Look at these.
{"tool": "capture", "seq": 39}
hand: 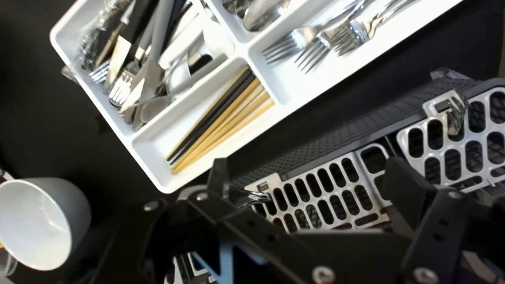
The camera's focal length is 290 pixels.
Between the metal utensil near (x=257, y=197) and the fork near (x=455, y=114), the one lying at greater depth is the metal utensil.
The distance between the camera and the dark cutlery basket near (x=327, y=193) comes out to 27 centimeters.
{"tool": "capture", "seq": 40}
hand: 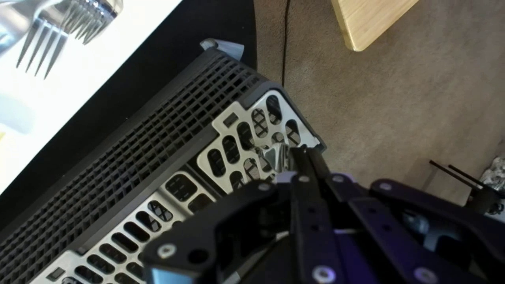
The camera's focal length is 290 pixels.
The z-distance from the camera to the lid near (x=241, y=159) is 24 centimeters.
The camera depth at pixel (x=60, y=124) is 25 centimeters.
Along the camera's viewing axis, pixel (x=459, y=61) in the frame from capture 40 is 198 centimeters out.
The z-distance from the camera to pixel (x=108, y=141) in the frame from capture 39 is 49 centimeters.
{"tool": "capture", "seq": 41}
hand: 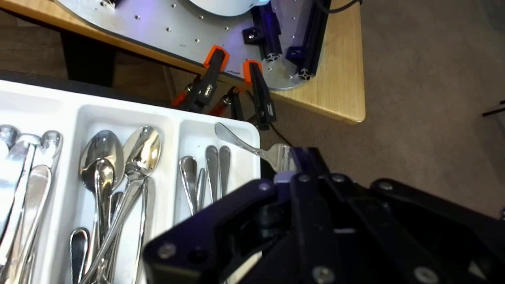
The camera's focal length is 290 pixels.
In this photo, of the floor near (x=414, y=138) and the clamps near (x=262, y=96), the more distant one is the floor.
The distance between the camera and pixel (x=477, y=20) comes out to 278 centimeters.
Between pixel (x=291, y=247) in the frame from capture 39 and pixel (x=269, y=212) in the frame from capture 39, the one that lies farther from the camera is pixel (x=269, y=212) in the frame from capture 39.
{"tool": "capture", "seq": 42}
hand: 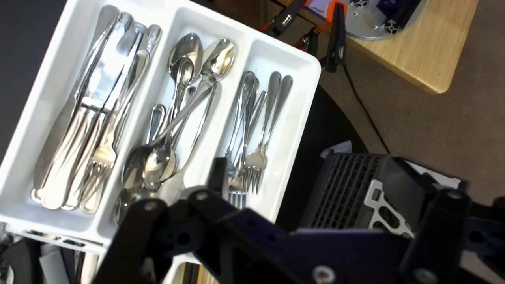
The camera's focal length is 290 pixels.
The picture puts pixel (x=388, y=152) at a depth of 134 centimeters.
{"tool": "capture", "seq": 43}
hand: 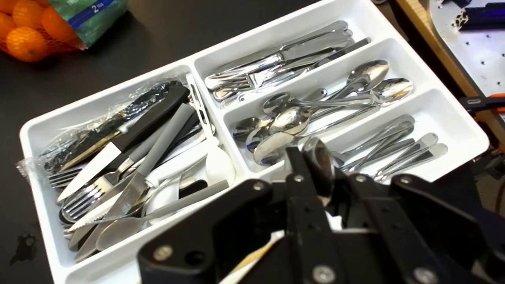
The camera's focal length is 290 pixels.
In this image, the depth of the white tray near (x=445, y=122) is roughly 38 centimeters.
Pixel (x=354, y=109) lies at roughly 41 centimeters from the camera.
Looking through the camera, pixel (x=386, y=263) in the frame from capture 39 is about 8 centimeters away.
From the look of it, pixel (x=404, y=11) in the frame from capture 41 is 220 centimeters from the camera.
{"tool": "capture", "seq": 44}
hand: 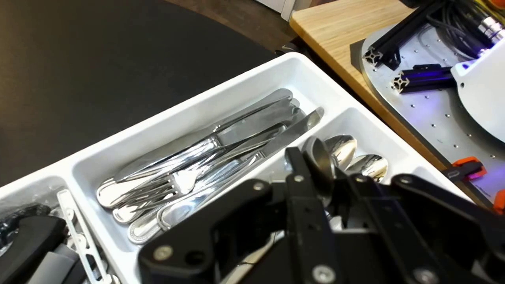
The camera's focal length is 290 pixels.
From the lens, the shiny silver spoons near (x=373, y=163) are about 31 centimeters away.
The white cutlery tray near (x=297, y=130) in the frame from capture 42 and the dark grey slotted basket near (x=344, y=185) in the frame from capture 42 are 9 centimeters apart.
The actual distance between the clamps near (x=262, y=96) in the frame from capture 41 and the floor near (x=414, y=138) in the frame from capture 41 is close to 175 centimeters.
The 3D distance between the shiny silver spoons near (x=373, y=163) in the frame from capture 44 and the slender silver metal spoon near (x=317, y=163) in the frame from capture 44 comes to 19 centimeters.
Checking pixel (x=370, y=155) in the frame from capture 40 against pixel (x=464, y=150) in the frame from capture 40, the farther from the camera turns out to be pixel (x=464, y=150) in the frame from capture 40.
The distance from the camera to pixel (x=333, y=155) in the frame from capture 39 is 27 centimeters.
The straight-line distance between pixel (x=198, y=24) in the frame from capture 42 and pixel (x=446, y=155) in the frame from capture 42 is 150 centimeters.
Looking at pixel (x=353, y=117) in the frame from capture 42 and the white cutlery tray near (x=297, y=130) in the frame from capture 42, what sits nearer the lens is the white cutlery tray near (x=297, y=130) in the frame from capture 42.
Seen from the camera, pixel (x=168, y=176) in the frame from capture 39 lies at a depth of 45 centimeters.
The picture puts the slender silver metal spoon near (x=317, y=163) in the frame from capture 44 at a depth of 15 centimeters.
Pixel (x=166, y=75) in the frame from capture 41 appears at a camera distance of 115 centimeters.
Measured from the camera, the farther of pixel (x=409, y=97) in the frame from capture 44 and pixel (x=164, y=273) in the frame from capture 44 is pixel (x=409, y=97) in the frame from capture 44.
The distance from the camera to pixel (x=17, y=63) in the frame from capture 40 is 23 centimeters.
